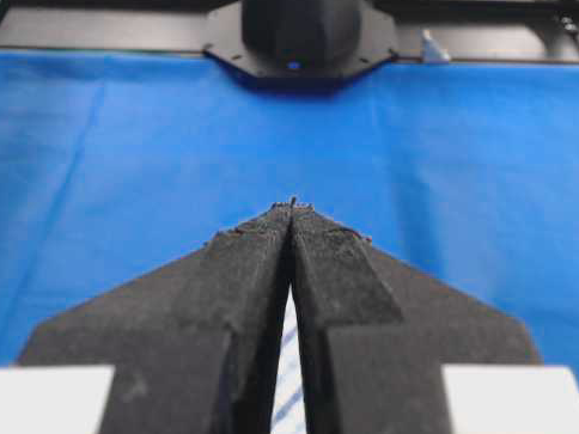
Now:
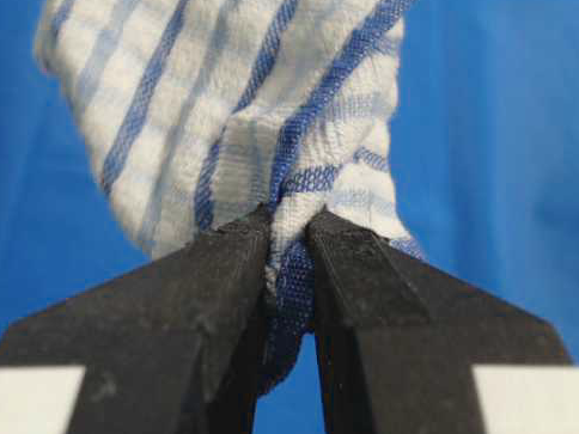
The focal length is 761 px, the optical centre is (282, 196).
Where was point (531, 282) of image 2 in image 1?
hidden
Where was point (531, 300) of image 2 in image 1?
hidden
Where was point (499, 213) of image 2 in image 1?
hidden
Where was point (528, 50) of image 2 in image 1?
[467, 189]
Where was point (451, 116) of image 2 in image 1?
[405, 239]
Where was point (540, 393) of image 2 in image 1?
on the gripper
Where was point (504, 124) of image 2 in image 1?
[454, 242]
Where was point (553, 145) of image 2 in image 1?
[501, 255]
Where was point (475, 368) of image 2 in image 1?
on the gripper
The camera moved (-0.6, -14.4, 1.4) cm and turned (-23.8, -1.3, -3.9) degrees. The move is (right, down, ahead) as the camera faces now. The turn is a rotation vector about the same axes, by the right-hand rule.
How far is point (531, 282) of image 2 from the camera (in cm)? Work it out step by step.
In image 1: hidden, so can't triangulate
Depth by eye ≈ 47.6 cm
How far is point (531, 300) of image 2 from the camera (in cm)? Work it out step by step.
In image 1: hidden, so can't triangulate
Depth by eye ≈ 46.9 cm
